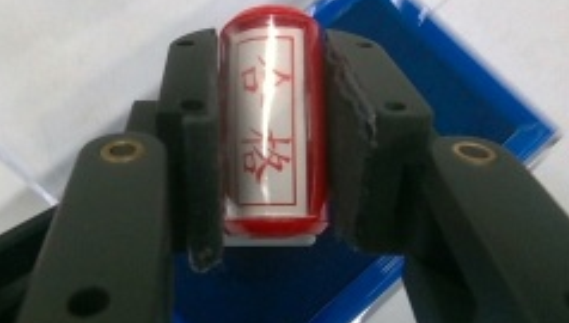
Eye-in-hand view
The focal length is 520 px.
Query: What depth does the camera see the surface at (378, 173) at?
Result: 3 inches
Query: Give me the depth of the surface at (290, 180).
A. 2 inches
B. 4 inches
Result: B. 4 inches
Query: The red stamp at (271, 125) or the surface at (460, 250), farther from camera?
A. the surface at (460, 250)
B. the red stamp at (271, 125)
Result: B. the red stamp at (271, 125)
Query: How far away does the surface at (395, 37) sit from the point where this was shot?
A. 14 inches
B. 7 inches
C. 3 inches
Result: B. 7 inches
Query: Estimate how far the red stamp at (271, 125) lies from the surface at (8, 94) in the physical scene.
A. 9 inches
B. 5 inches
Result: B. 5 inches
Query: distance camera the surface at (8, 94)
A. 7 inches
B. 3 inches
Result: A. 7 inches
